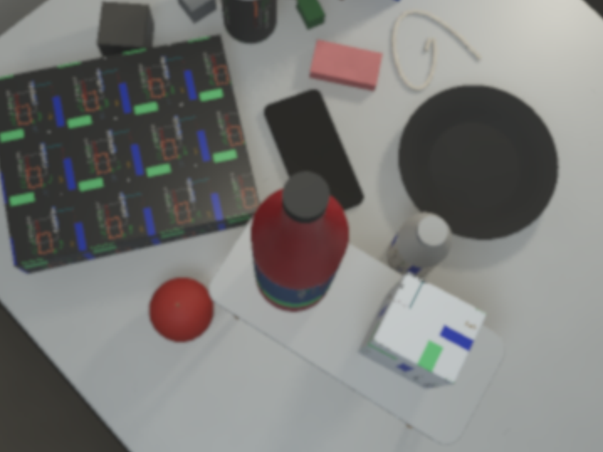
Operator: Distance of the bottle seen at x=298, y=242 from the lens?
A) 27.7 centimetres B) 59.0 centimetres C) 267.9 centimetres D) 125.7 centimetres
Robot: B) 59.0 centimetres
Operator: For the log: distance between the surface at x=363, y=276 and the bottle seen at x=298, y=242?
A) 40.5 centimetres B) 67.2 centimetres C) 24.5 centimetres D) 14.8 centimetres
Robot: C) 24.5 centimetres
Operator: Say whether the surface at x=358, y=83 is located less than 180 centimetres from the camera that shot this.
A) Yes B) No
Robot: A) Yes
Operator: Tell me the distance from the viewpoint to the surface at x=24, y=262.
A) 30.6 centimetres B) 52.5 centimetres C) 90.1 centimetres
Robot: C) 90.1 centimetres
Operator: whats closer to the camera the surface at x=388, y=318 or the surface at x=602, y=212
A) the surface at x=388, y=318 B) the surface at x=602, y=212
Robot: A) the surface at x=388, y=318
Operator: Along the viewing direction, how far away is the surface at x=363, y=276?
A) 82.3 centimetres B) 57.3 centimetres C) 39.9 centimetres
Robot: A) 82.3 centimetres
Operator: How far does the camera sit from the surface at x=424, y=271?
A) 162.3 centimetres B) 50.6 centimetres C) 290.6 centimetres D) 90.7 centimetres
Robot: D) 90.7 centimetres
